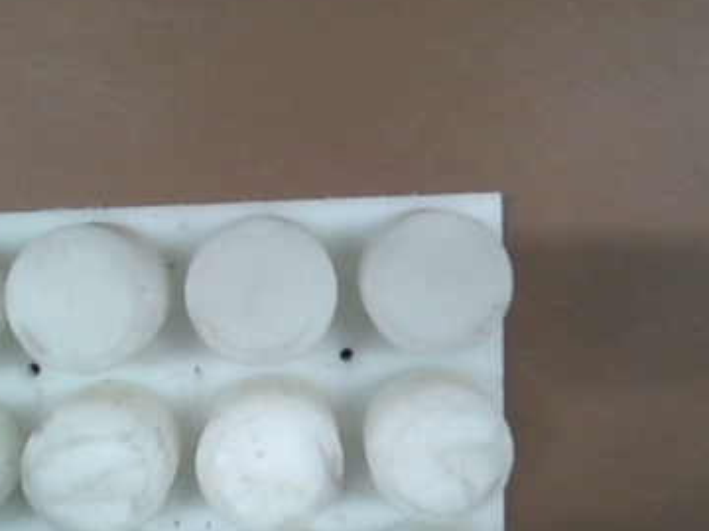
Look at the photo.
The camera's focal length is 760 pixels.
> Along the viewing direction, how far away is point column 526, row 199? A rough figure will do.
16 cm
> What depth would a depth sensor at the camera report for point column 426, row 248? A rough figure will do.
13 cm
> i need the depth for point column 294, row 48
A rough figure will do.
15 cm
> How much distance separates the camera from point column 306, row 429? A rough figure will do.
14 cm
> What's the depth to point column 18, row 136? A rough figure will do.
15 cm
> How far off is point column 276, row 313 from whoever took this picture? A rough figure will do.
13 cm
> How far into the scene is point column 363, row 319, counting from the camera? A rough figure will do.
15 cm
